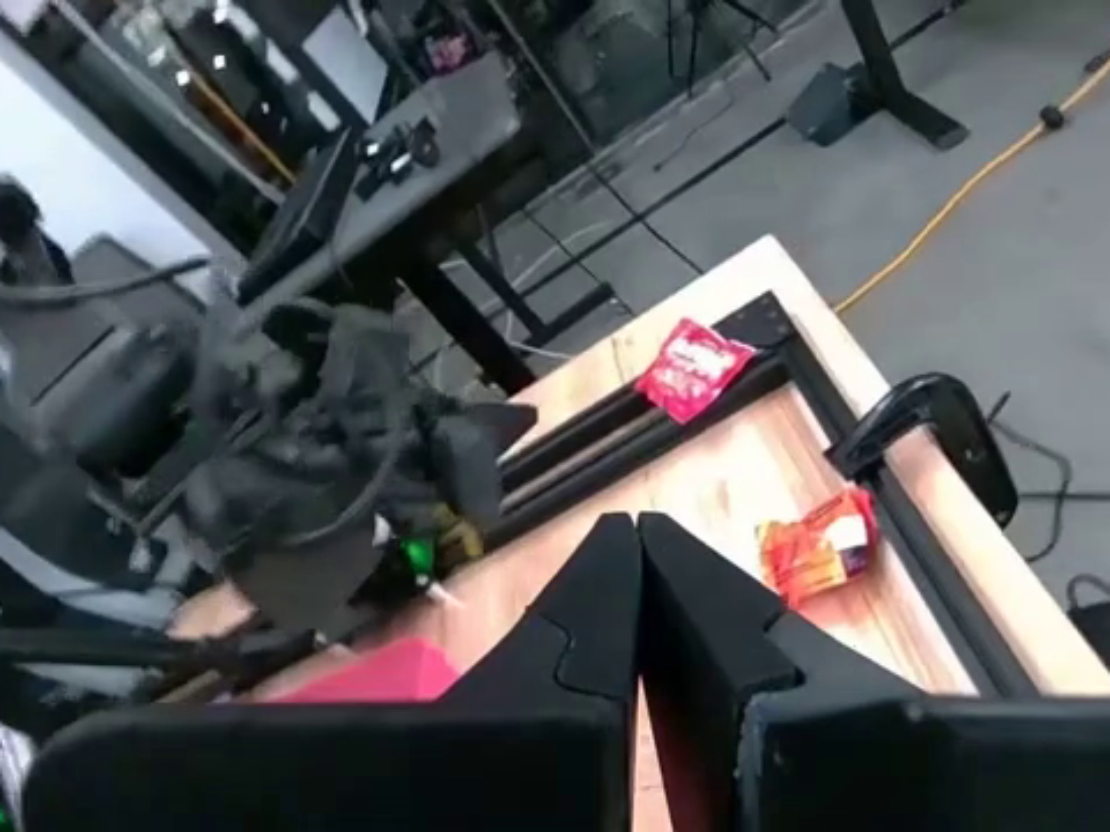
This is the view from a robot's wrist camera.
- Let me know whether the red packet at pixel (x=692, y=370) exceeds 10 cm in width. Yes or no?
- No
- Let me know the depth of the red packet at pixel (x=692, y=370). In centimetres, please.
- Somewhere near 53.8 cm.
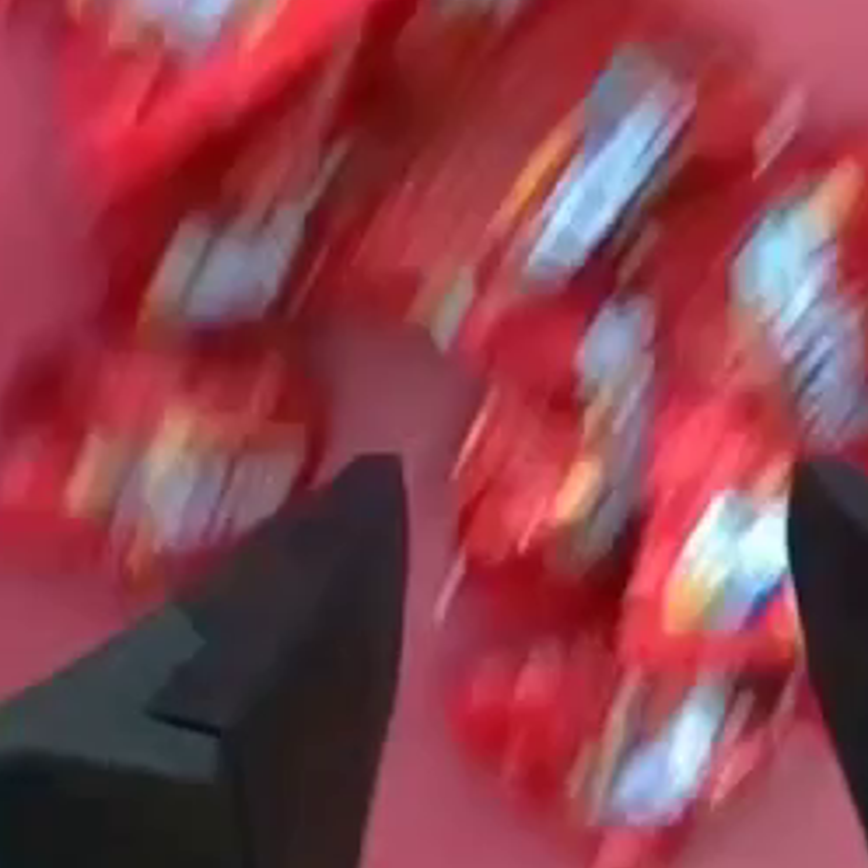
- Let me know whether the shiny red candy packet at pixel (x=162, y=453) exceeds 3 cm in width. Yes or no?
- Yes
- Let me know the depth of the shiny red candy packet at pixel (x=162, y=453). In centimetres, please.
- Somewhere near 20.3 cm.
